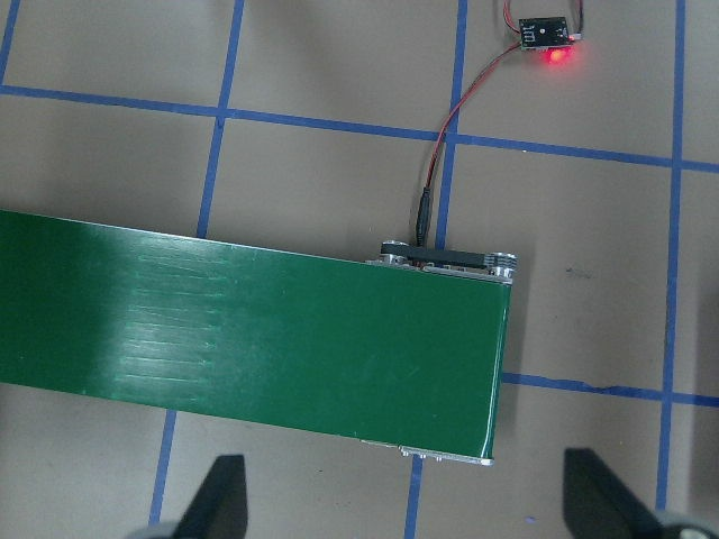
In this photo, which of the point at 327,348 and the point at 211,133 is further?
the point at 211,133

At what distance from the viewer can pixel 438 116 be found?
53.7 cm

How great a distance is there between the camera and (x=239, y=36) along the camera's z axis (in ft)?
1.791

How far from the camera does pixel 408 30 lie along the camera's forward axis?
1.793 feet

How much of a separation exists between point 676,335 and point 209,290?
0.450 metres

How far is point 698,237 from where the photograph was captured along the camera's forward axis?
52.3 cm

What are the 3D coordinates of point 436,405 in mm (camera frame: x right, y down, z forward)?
(60, 114, 434)

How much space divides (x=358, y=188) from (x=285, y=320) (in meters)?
0.164

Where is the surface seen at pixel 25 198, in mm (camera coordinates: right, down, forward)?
(-345, -72, 528)

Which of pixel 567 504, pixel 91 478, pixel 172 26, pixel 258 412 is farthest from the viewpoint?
pixel 172 26

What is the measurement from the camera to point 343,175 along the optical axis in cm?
53.0

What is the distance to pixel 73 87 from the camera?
540 millimetres

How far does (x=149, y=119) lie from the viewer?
536 mm

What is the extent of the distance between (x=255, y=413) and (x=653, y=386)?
1.250ft

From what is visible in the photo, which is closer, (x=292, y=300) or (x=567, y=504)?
(x=567, y=504)

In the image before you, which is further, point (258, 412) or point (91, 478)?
point (91, 478)

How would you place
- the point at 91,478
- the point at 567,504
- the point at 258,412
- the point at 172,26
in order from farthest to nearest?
the point at 172,26 > the point at 91,478 > the point at 258,412 > the point at 567,504

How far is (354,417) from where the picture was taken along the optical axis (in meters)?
0.434

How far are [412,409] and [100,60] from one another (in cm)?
47.5

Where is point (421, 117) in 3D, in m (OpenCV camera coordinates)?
(0.060, -0.157, 0.537)

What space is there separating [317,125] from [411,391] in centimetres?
28.4

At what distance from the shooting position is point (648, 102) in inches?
21.19

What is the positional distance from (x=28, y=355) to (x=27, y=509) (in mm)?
169
